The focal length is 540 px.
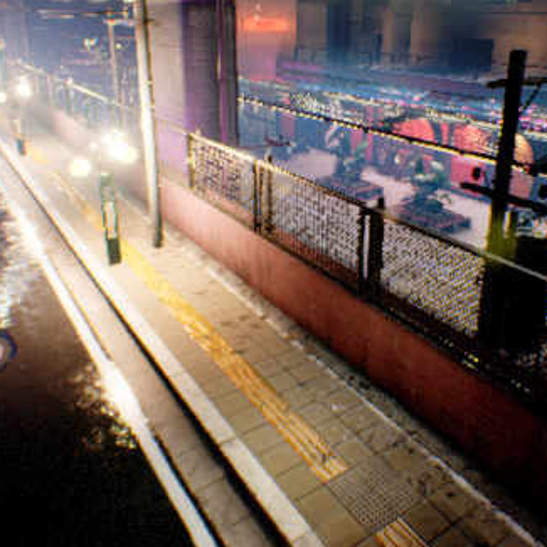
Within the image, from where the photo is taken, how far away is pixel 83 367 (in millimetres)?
7672

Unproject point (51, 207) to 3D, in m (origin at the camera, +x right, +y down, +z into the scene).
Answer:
(-5.10, -1.59, 13.04)

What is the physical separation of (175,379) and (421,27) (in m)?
61.3

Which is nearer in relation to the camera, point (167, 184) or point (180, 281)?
point (180, 281)

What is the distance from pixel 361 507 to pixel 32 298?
6.60m

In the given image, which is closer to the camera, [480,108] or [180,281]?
[180,281]

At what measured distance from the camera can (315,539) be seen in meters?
4.93

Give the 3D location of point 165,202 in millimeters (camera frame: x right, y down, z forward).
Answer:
(-2285, -1569, 11832)

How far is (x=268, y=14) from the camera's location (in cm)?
4605

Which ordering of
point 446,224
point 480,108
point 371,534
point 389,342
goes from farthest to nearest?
point 446,224, point 480,108, point 389,342, point 371,534

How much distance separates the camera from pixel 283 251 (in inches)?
313

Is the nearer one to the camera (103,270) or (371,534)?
(371,534)

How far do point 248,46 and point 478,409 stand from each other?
46.5 metres

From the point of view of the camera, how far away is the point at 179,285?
9.30 m

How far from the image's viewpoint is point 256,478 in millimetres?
5552

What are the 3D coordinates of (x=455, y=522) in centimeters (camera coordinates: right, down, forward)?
(164, 219, 498)

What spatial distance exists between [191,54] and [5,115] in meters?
15.4

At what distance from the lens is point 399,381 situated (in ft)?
20.5

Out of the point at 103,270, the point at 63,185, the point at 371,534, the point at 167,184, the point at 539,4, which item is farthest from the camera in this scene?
the point at 539,4

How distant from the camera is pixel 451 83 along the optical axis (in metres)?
31.7

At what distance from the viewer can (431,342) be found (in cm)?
553

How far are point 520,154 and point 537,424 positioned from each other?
2793cm

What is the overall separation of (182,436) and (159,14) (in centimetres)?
1187
